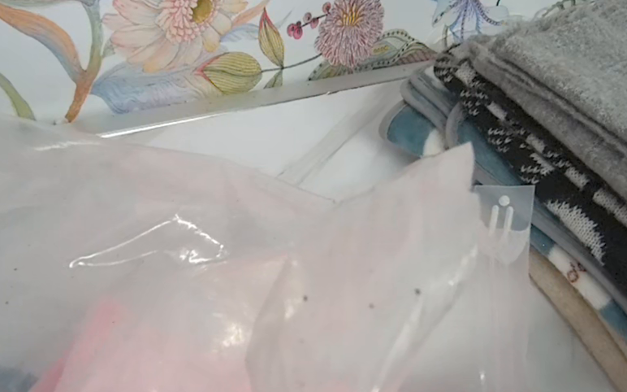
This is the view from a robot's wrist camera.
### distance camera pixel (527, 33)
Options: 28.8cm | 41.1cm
41.1cm

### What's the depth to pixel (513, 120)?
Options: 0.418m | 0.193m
0.418m

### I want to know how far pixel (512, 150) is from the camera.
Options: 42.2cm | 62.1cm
42.2cm

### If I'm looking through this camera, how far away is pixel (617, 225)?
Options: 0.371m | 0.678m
0.371m

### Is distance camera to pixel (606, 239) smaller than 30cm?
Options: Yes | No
No

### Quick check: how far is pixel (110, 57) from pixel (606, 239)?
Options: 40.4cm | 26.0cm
40.4cm

